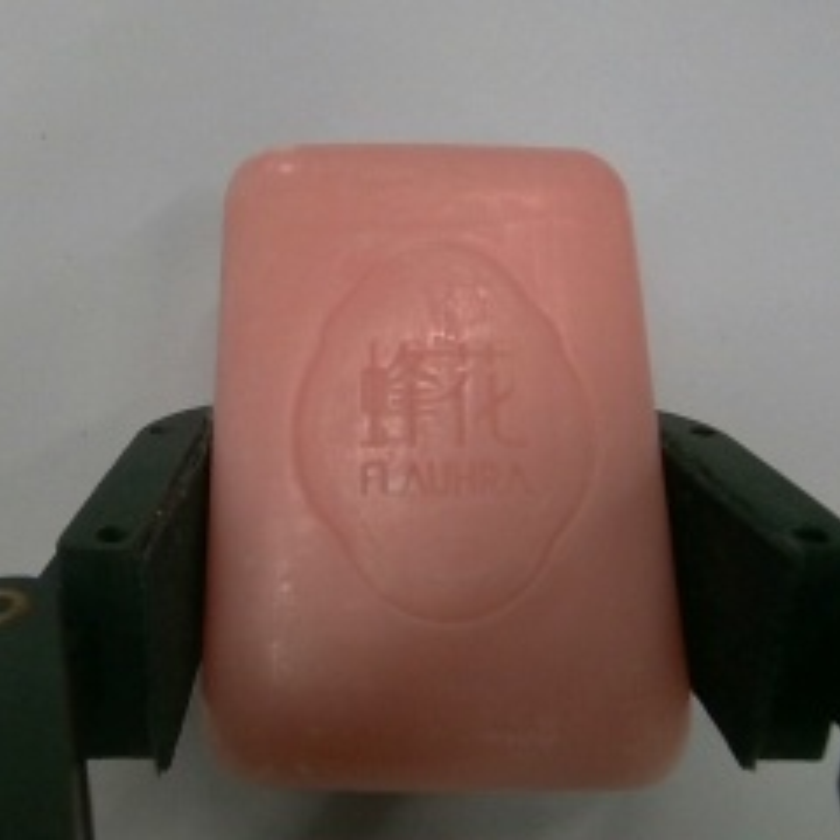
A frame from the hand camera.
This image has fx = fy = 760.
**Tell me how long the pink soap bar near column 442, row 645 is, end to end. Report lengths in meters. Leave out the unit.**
0.065

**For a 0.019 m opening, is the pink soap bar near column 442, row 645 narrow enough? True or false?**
false

